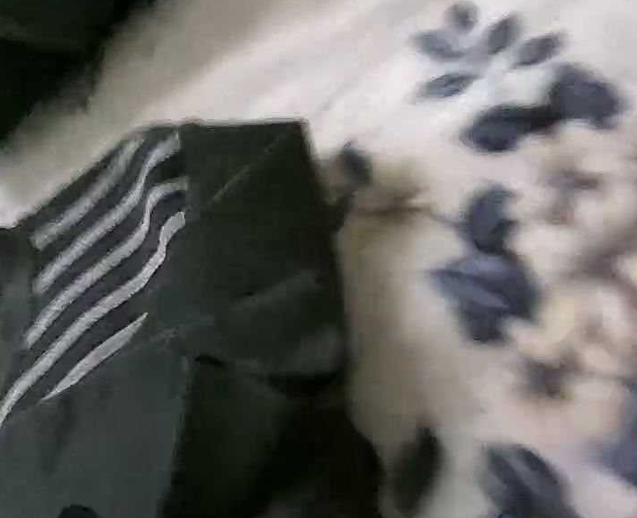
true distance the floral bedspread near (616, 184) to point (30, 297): 0.289m
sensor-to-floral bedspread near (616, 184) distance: 0.182m
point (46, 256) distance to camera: 0.280m
